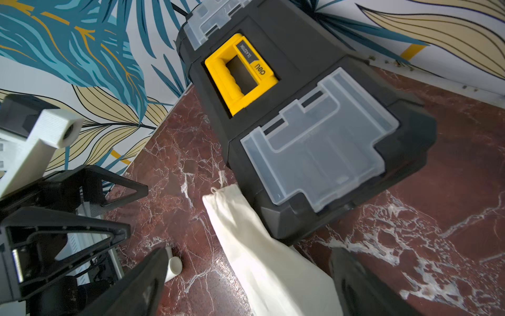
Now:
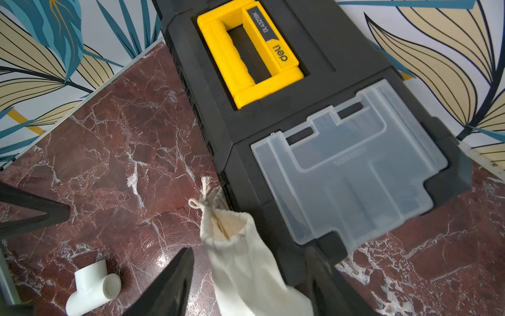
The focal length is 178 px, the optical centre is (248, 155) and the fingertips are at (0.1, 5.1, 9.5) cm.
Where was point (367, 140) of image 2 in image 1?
[325, 119]
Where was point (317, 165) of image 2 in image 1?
[286, 146]
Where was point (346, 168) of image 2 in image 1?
[308, 144]
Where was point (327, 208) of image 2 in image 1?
[295, 176]
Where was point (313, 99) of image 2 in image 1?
[284, 97]
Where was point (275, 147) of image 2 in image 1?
[256, 138]
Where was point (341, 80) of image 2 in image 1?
[305, 76]
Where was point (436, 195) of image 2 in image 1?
[385, 154]
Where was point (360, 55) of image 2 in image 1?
[320, 53]
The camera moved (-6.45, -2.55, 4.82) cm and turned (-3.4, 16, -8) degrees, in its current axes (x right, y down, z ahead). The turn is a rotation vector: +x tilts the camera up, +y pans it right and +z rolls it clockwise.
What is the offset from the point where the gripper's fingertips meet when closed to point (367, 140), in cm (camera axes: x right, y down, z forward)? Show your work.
In image 1: (325, 119)
Lens distortion: small
Corrected for the turn = (325, 119) rotated by (3.4, -16, 8) degrees = (276, 118)
Shift in x = 276 - 367 = -91 px
Pixels from centre = 276 - 248 = 28 px
Depth = (focal length · move right - pixels from centre · move ahead) / shift = (178 · (-6.45) - 28 · 4.82) / (-91) = (-1148.1 - 134.96) / (-91) = -1283.06 / (-91) = 14.1 cm
Right of the camera = (x - centre x) · depth / focal length = (367 - 248) · 14.1 / 178 = 9.4 cm
Down from the camera = (y - centre y) · depth / focal length = (140 - 155) · 14.1 / 178 = -1.2 cm
Offset = (right, down, depth) - fingertips = (9.4, -1.2, 14.1) - (0.1, 5.1, 9.5) = (9.3, -6.3, 4.6) cm
Between the fingers? no
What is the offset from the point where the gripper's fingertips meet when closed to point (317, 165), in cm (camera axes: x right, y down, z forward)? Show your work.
In image 1: (286, 146)
Lens distortion: small
Corrected for the turn = (286, 146) rotated by (3.4, -16, 8) degrees = (238, 137)
Shift in x = 238 - 317 = -79 px
Pixels from centre = 238 - 248 = -10 px
Depth = (focal length · move right - pixels from centre · move ahead) / shift = (178 · (-6.45) - (-10) · 4.82) / (-79) = (-1148.1 - (-48.2)) / (-79) = -1099.9 / (-79) = 13.9 cm
Right of the camera = (x - centre x) · depth / focal length = (317 - 248) · 13.9 / 178 = 5.4 cm
Down from the camera = (y - centre y) · depth / focal length = (165 - 155) · 13.9 / 178 = 0.8 cm
Offset = (right, down, depth) - fingertips = (5.4, 0.8, 13.9) - (0.1, 5.1, 9.5) = (5.3, -4.3, 4.4) cm
Between the fingers? no
